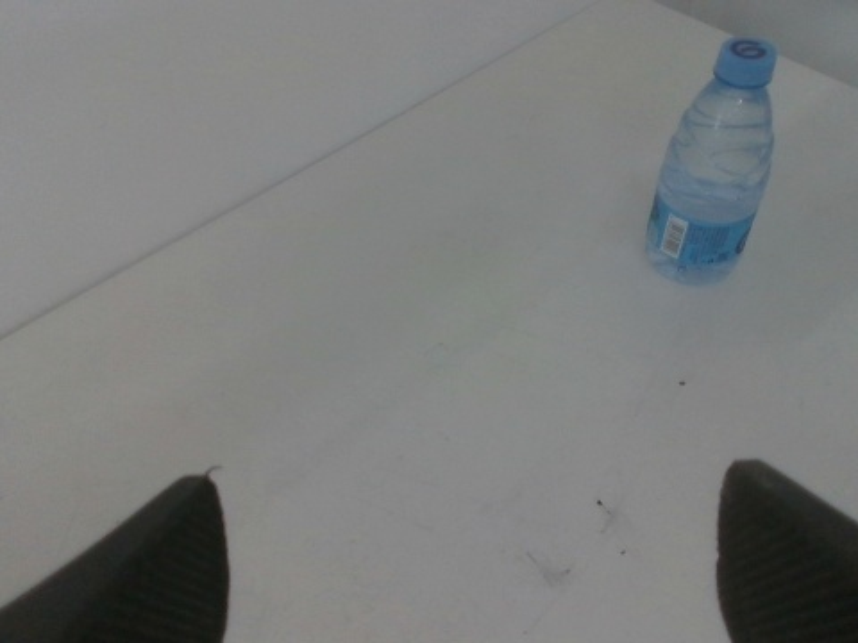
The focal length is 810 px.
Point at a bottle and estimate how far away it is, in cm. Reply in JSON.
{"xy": [710, 165], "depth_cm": 49.1}
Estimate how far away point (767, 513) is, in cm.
10.1
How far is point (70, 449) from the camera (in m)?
0.503
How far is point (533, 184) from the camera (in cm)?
65.1
